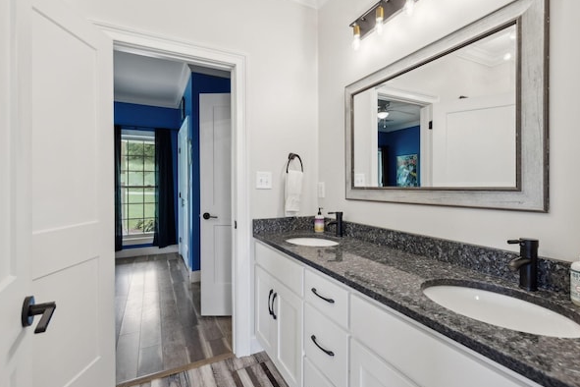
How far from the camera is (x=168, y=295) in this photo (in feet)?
10.2

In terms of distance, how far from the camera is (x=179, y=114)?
5033 millimetres

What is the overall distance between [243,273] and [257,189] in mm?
607

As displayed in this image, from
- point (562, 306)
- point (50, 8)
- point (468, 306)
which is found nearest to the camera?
point (562, 306)

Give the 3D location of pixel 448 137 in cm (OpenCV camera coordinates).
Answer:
(74, -26, 132)

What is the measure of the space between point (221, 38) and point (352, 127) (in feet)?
3.52

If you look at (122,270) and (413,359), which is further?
(122,270)

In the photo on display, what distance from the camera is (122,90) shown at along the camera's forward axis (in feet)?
14.3

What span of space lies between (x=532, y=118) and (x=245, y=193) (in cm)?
157

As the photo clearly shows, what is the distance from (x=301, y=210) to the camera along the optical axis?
2.24 m

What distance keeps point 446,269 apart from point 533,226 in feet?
1.12

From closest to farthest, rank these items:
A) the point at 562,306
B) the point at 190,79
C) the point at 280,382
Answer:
the point at 562,306 < the point at 280,382 < the point at 190,79

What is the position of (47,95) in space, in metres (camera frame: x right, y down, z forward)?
(-1.06, -0.43, 1.25)

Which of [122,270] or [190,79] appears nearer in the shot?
[190,79]

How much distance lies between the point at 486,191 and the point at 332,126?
1.19m

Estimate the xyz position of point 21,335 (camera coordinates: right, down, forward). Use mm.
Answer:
(-638, 336, 687)

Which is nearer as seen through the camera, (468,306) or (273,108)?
(468,306)

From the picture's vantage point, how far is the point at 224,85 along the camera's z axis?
324 centimetres

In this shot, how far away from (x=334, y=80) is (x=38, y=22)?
165cm

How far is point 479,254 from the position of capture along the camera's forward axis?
1.16m

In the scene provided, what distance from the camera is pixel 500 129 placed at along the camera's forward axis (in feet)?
3.61

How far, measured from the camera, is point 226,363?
1.94 m

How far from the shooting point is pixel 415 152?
58.4 inches
